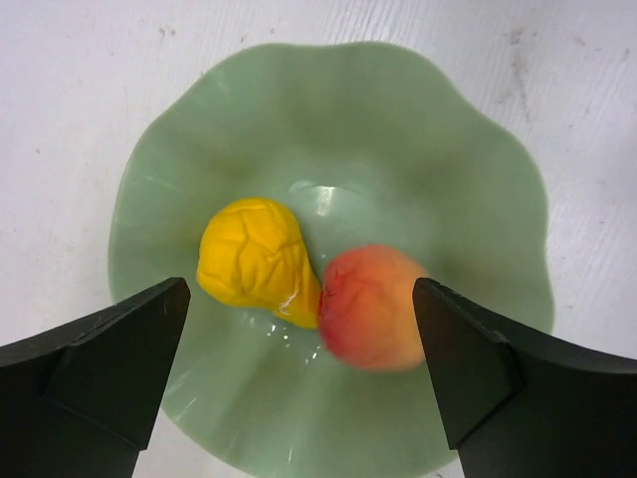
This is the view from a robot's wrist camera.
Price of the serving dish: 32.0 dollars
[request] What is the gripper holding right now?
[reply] Nothing, it's open.
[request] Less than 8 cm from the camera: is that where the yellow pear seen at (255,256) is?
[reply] No.
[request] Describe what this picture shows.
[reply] An open black gripper is above a pale green wavy-edged bowl that holds a wrinkled yellow object and a peach-like fruit, on a whitish surface.
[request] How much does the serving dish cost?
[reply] The serving dish costs 32.0 dollars.
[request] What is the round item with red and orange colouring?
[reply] It looks like a peach, possibly a toy one.
